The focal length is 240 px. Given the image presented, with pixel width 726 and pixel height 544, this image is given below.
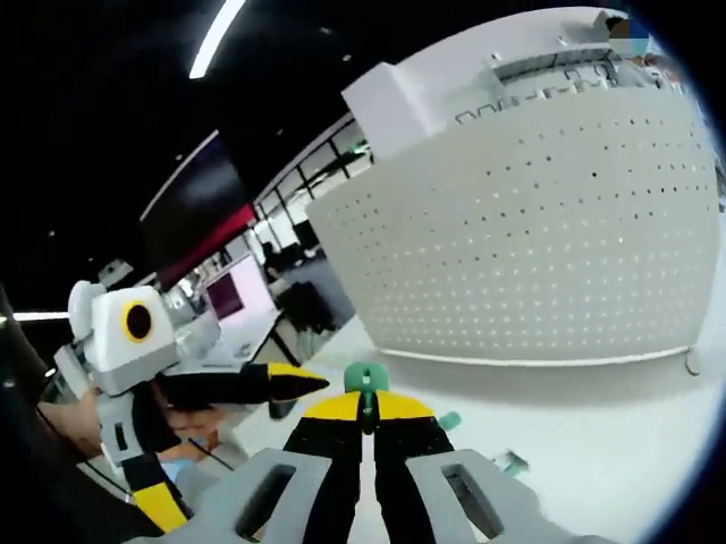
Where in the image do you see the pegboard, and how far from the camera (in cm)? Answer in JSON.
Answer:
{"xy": [533, 249], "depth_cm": 24.1}

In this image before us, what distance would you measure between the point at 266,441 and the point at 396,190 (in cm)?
54.9

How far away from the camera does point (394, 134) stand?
7.706 ft

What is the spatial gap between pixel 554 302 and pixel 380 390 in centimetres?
28.1

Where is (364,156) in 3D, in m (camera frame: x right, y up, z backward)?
(-0.038, 1.982, -3.500)

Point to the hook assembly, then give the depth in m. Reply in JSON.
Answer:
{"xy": [365, 381], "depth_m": 0.123}

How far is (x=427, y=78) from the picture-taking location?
76.57 inches

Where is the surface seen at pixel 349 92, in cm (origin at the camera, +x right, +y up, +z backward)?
(-21.2, 233.4, -230.5)

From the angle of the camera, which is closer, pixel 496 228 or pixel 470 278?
pixel 496 228

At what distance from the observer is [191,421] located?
139mm

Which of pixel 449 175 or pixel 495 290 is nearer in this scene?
pixel 449 175

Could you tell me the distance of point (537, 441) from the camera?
19.9cm

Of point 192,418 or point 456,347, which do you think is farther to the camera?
point 456,347

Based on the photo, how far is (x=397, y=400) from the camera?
0.317 ft

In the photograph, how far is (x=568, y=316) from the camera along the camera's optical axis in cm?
24.2

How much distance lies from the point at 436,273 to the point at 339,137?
401.3 cm

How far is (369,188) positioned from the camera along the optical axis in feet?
1.13

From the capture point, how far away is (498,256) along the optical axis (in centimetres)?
27.7

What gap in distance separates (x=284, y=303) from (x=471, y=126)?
2.93 m
